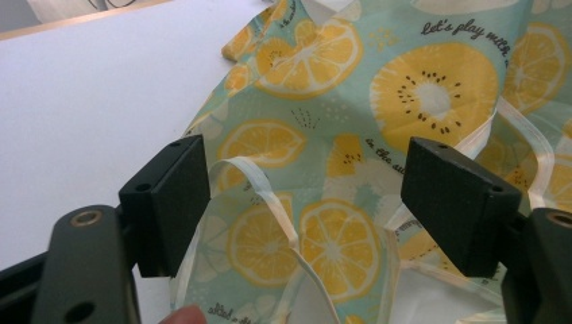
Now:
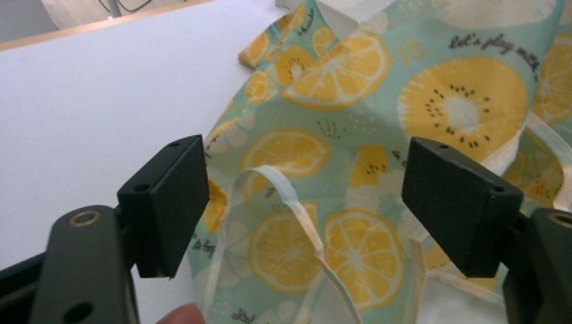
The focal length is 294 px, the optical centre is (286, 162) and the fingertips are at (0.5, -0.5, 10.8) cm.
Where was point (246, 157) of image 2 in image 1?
[222, 149]
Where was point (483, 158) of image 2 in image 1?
[454, 144]
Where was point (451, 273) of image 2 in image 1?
[430, 263]
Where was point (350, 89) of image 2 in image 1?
[322, 77]
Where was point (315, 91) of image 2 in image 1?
[287, 79]
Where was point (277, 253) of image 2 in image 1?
[256, 246]
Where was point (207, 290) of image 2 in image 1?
[180, 285]
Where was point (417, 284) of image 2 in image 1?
[392, 273]
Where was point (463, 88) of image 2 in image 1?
[434, 74]
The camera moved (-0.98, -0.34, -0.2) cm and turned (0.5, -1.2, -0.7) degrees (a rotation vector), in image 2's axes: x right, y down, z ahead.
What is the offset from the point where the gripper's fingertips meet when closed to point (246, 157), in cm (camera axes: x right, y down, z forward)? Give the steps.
In image 1: (222, 149)
Lens distortion: small
With the camera's turn undone = (222, 149) rotated by (-0.5, 1.2, 0.7) degrees = (229, 151)
Shift in x = 229 - 246 = -17 px
Pixels from centre = 229 - 286 = -57 px
Depth = (focal length * move right - pixels from centre * move ahead) / shift = (294 * (-0.98) - (-57) * (-0.2)) / (-17) = (-288.12 - 11.4) / (-17) = -299.52 / (-17) = 17.6 cm
Right of the camera = (x - centre x) * depth / focal length = (246 - 286) * 17.6 / 294 = -2.4 cm
Down from the camera = (y - centre y) * depth / focal length = (157 - 162) * 17.6 / 294 = -0.3 cm
From the fingertips = (right, down, depth) - fingertips = (-2.4, -0.3, 17.6) - (0.5, -0.5, 10.8) = (-2.9, 0.2, 6.8) cm
Between the fingers? no
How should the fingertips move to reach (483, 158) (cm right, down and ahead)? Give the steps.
In image 1: (454, 144)
Lens distortion: small
With the camera's turn undone = (454, 144) rotated by (-0.5, 1.2, 0.7) degrees = (462, 148)
Shift in x = 462 - 483 = -21 px
Pixels from centre = 462 - 286 = 176 px
Depth = (focal length * move right - pixels from centre * move ahead) / shift = (294 * (-0.98) - 176 * (-0.2)) / (-21) = (-288.12 - (-35.2)) / (-21) = -252.92 / (-21) = 12.0 cm
Right of the camera ≈ 8.2 cm
Down from the camera ≈ -0.1 cm
From the fingertips = (right, down, depth) - fingertips = (8.2, -0.1, 12.0) - (0.5, -0.5, 10.8) = (7.7, 0.4, 1.2) cm
Between the fingers? no
